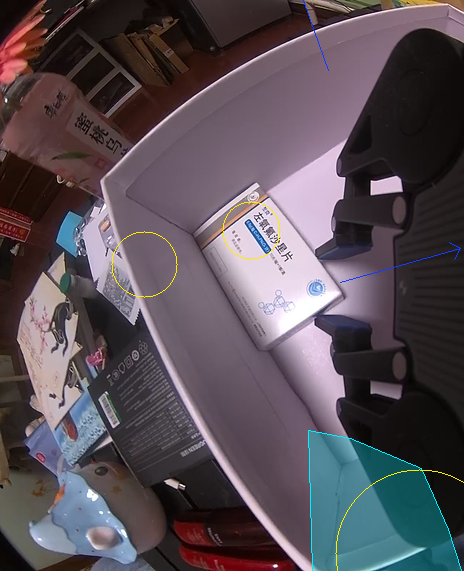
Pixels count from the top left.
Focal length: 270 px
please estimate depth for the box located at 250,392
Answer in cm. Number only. 11.7
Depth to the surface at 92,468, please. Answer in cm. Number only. 16.8
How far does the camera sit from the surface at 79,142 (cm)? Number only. 12.9
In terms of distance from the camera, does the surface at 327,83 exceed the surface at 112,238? no
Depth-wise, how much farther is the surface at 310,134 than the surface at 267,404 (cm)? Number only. 4.3
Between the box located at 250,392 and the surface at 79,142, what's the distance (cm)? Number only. 18.9
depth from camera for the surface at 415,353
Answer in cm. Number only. 5.0
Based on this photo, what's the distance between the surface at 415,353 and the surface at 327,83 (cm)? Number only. 16.3
